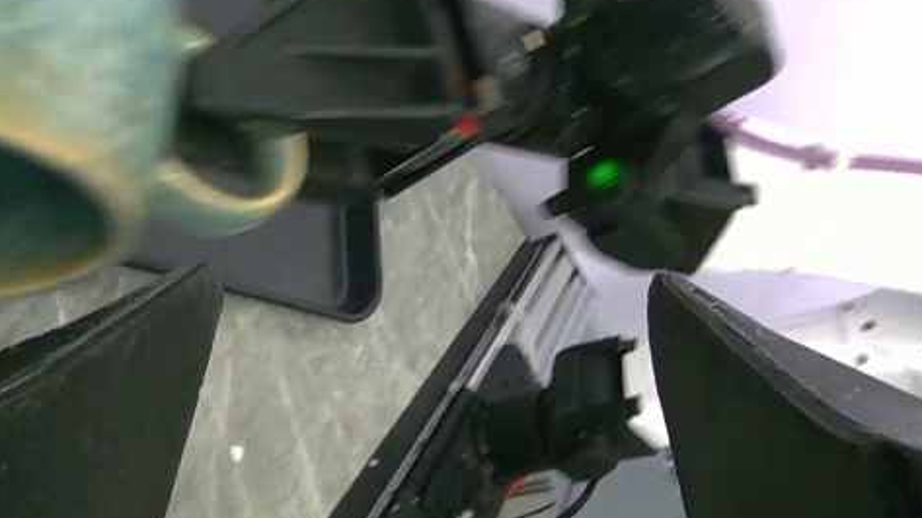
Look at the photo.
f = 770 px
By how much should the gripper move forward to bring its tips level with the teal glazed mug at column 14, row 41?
1.7 cm

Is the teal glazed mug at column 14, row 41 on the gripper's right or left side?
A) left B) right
A

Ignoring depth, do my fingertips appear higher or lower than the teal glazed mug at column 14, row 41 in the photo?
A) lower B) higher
A

